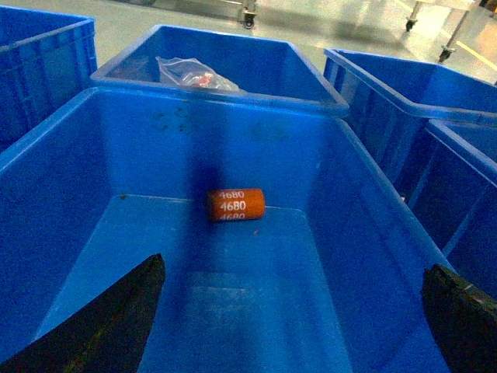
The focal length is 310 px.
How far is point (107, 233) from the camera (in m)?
0.408
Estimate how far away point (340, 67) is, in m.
0.750
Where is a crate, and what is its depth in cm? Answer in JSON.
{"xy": [46, 178], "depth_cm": 28.3}
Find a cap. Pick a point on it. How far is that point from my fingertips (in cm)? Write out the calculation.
Where the fingertips would meet: pixel (281, 263), depth ≈ 10.1 cm
Cap: pixel (235, 206), depth ≈ 43.6 cm
Ahead = object depth - fingertip depth = 43.6 - 10.1 = 33.5 cm
Right of the fingertips ≈ -3.5 cm
Down from the fingertips ≈ -0.5 cm
Total distance = √(ahead² + right² + down²) = √(33.5² + (-3.5)² + (-0.5)²) = 33.7 cm
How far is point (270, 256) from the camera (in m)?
0.419
